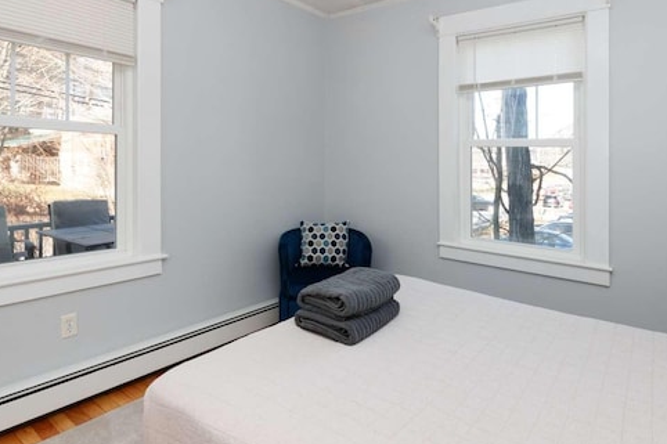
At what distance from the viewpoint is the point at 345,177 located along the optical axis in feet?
11.8

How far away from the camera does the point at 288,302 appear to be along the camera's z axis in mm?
2945

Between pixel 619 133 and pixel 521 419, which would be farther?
pixel 619 133

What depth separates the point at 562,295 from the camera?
262 centimetres

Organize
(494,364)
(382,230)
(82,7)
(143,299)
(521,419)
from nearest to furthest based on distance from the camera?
1. (521,419)
2. (494,364)
3. (82,7)
4. (143,299)
5. (382,230)

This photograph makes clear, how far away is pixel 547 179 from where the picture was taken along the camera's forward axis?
272 centimetres

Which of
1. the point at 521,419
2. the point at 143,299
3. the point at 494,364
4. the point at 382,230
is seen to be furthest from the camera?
the point at 382,230

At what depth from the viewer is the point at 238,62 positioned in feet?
9.59

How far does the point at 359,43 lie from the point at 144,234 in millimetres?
2190

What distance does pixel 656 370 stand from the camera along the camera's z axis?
53.6 inches

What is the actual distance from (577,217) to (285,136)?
2187 millimetres

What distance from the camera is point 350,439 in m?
1.08

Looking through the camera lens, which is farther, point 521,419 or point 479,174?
point 479,174

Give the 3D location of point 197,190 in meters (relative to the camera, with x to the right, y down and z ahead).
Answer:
(-0.87, -0.21, 2.79)

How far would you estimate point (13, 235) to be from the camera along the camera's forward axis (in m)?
2.21

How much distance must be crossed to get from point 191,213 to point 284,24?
1.63m

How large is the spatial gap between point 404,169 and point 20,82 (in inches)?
93.8

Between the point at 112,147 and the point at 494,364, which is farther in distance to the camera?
the point at 112,147

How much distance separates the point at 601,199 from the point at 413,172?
1298 mm

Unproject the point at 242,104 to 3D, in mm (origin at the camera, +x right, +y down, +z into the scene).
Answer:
(-634, -839, 2978)

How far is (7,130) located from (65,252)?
670mm

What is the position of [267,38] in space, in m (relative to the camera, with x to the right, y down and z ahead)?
(-0.48, -1.38, 3.10)

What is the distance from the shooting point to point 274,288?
3348mm
